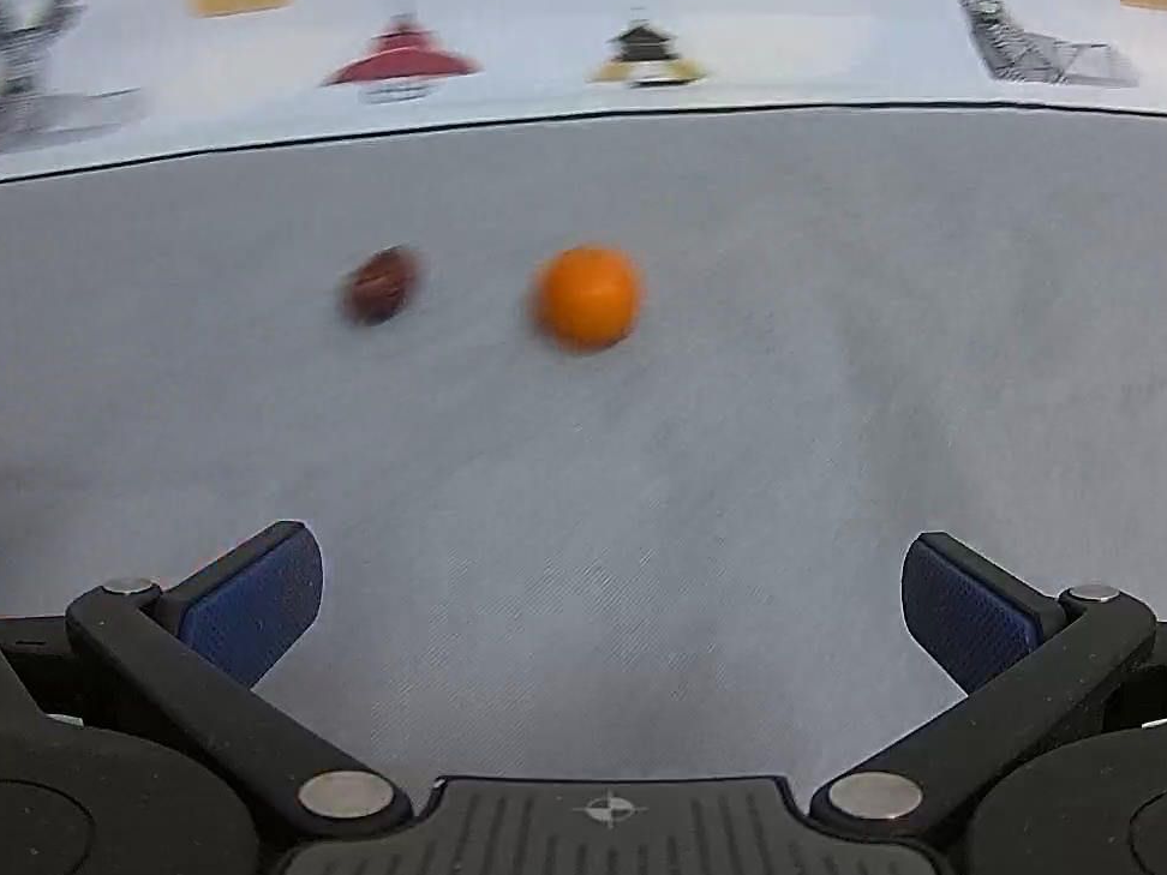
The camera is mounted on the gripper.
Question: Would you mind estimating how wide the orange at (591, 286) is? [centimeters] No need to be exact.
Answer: Around 4 centimetres

